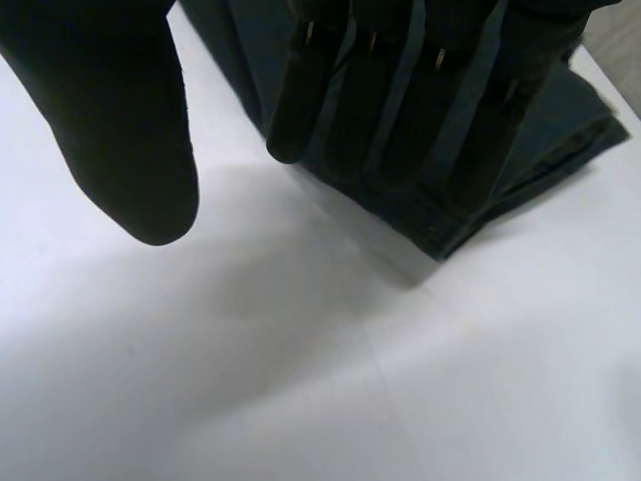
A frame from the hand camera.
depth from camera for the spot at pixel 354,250 0.229 m
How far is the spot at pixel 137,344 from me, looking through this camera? 0.160 m
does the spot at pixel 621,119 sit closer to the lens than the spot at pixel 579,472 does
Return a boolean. false
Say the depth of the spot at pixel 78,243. 0.168 m
